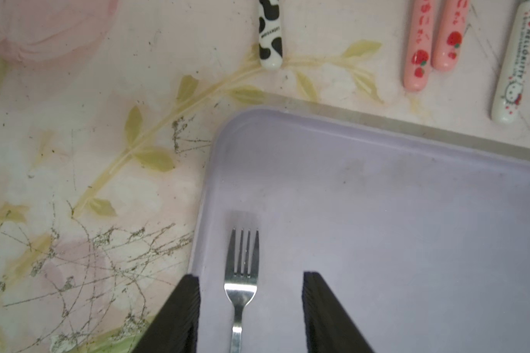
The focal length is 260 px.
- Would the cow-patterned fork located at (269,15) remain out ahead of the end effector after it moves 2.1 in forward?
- Yes.
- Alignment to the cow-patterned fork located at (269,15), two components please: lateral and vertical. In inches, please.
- Jog 0.5 in to the right and 3.2 in up.
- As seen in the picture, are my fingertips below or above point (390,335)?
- In the picture, the fingertips are above point (390,335).
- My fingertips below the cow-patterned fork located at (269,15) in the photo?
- Yes.
